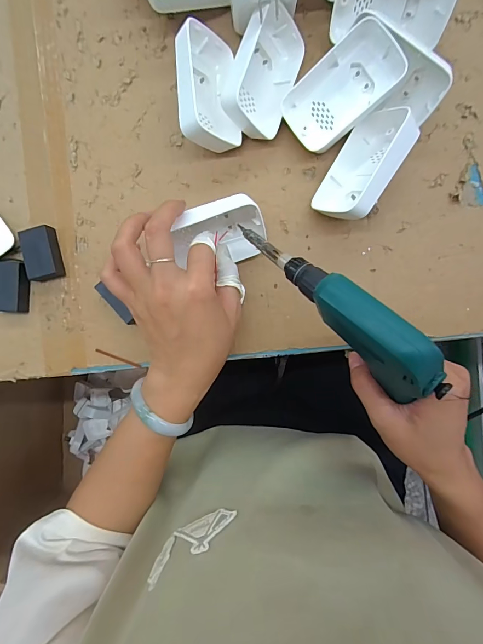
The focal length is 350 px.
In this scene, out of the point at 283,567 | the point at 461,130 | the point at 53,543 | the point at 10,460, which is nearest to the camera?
the point at 283,567

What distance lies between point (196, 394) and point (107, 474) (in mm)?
112

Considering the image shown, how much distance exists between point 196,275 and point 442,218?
239 millimetres

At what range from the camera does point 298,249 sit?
337 millimetres

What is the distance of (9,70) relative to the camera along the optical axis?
0.35 m

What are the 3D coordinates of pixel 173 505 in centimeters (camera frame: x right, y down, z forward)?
(-6.3, 16.9, 32.4)

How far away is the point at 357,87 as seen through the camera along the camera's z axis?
31.0 centimetres

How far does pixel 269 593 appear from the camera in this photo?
0.19m

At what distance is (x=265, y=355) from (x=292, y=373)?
258 mm

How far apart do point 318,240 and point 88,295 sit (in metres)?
0.23

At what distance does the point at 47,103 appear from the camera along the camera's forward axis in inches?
13.77

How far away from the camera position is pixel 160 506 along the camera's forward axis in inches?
13.00

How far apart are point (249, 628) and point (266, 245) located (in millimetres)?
241

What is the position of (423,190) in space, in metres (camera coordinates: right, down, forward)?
(0.169, -0.122, 0.328)

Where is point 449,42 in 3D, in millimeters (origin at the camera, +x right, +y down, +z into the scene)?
(191, -258, 324)

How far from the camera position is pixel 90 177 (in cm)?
34.9

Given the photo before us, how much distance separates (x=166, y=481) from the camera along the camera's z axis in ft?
1.21

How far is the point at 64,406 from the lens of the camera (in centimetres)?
112.3

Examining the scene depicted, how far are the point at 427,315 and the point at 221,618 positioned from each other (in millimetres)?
285

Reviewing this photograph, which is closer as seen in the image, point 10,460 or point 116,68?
point 116,68

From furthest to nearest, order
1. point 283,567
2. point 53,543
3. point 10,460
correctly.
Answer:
point 10,460
point 53,543
point 283,567

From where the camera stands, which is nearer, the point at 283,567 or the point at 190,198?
the point at 283,567

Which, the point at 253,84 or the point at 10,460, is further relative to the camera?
the point at 10,460
